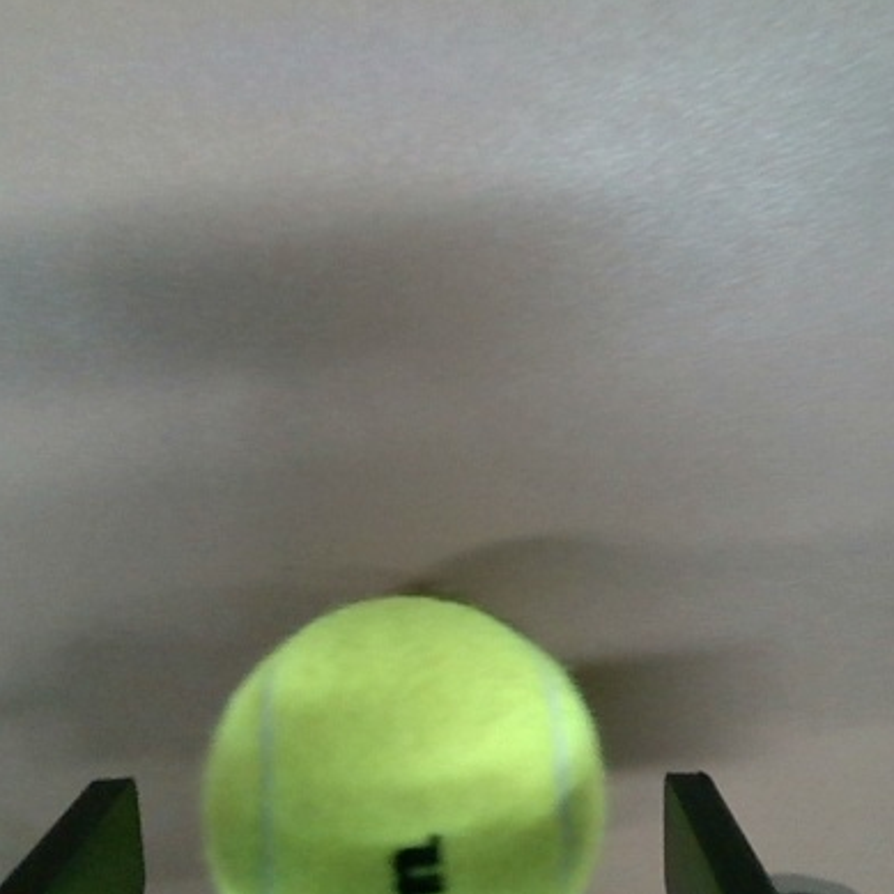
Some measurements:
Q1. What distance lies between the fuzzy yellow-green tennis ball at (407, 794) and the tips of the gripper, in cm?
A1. approximately 3.8 centimetres

